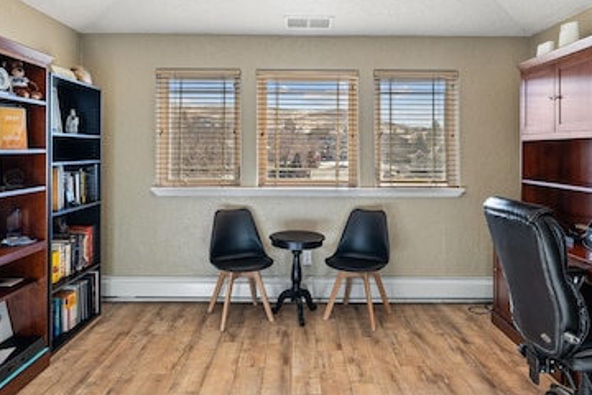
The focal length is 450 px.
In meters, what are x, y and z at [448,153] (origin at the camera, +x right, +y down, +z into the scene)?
(1.40, -0.41, 4.08)

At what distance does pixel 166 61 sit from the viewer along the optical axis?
4.03 meters

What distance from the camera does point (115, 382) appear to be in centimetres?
285

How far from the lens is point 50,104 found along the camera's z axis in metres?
2.93

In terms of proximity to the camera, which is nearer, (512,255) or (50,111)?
(512,255)

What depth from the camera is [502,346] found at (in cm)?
326

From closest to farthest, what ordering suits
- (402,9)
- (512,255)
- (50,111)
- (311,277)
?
(512,255), (50,111), (402,9), (311,277)

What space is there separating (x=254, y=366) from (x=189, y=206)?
1658mm

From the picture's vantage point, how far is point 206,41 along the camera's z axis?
4.01 metres

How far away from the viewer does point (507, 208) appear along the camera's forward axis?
2.07 meters

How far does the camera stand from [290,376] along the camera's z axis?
2.89m

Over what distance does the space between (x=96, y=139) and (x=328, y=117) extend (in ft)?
6.51

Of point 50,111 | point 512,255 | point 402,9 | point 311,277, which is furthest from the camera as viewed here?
point 311,277

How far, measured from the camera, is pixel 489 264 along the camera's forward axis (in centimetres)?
416

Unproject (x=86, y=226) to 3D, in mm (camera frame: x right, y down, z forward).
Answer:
(-1726, 220, 3844)

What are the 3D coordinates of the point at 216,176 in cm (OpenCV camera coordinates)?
(-71, -20, 412)

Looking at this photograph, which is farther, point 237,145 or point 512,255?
point 237,145

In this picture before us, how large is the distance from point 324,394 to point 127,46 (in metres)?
3.27

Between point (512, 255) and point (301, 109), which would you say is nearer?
point (512, 255)

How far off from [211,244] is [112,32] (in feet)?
6.84

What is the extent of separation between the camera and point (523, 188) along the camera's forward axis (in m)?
3.44

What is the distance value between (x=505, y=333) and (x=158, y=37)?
3775mm

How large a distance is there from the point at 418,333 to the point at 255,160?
6.45 ft
